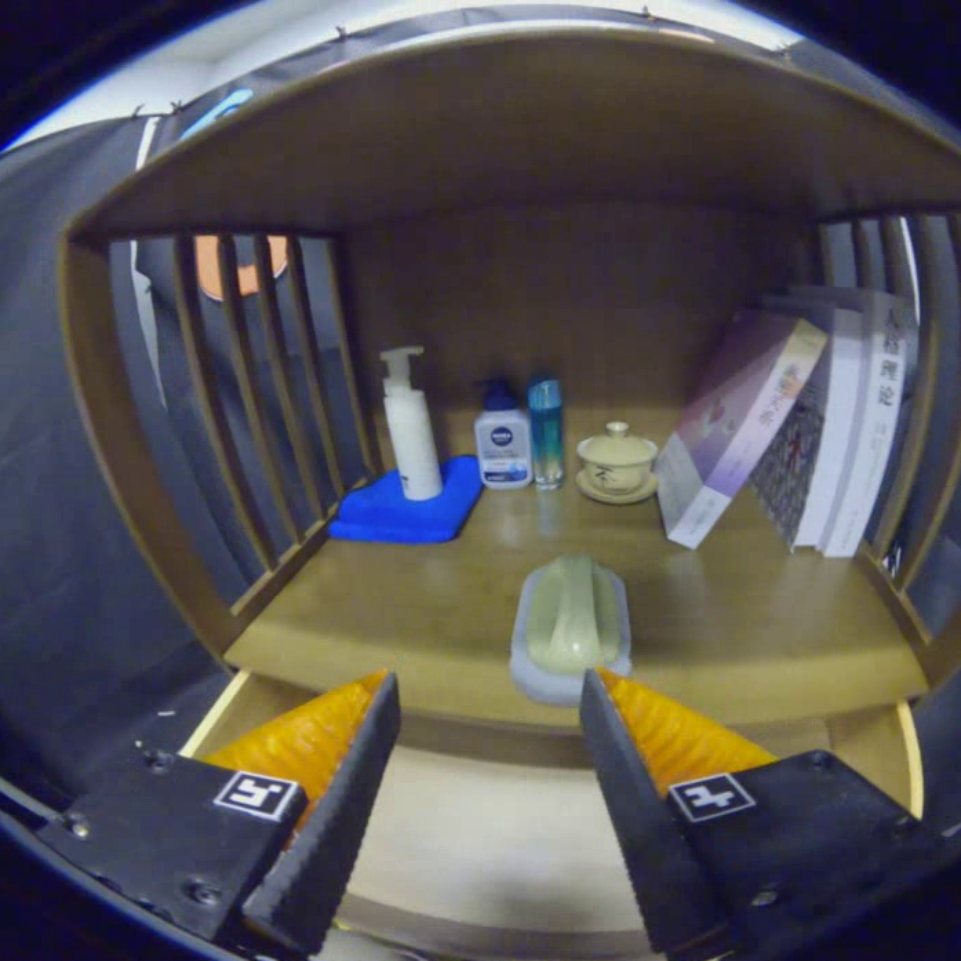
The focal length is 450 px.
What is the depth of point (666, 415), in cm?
45.8
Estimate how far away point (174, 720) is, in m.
0.847
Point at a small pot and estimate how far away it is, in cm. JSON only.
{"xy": [614, 452], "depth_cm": 42.2}
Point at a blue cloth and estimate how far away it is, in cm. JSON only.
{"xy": [375, 519], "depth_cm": 43.1}
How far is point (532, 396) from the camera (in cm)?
43.5
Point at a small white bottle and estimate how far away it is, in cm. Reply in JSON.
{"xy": [503, 422], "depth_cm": 45.9}
